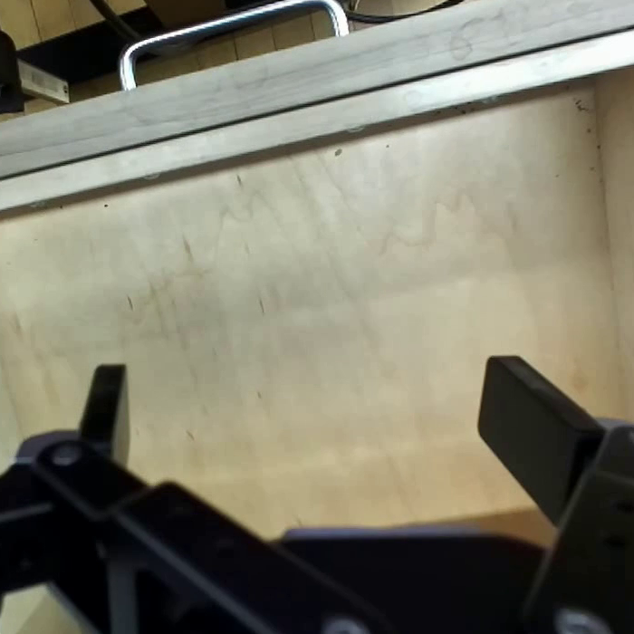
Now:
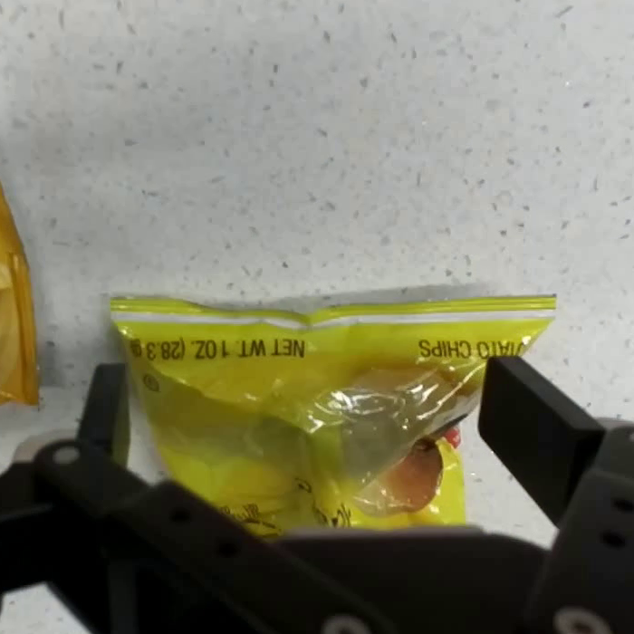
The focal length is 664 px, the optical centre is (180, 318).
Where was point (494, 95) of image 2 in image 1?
out of view
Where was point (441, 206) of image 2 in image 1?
out of view
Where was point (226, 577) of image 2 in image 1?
on the gripper
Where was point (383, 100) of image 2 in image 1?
out of view
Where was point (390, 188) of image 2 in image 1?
out of view
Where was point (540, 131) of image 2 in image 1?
out of view
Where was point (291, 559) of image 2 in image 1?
on the gripper
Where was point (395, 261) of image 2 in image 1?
out of view
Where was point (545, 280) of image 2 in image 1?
out of view
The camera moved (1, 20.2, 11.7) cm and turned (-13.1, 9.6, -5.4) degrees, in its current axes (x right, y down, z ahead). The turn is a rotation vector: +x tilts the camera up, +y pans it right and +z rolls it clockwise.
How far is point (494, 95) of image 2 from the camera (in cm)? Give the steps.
Same point in image 1: out of view, so can't triangulate
Estimated depth ≈ 18.9 cm
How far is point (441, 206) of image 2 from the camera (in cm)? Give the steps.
Same point in image 1: out of view, so can't triangulate
Estimated depth ≈ 20.3 cm
